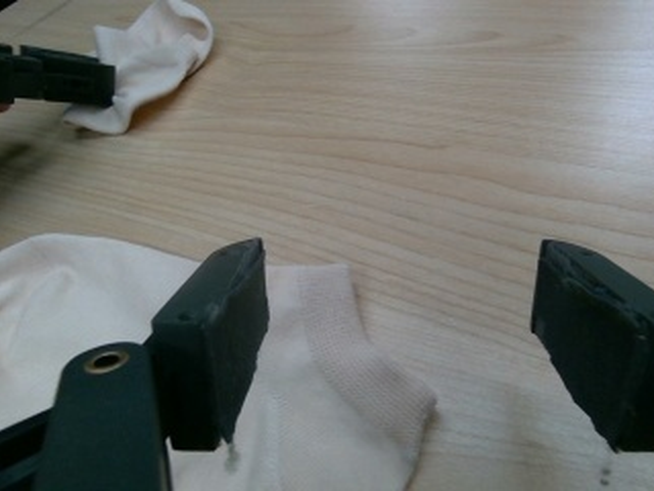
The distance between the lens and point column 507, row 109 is 8 inches.
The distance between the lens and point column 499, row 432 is 5 inches.
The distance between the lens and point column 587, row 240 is 6 inches.
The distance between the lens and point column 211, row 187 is 9 inches.
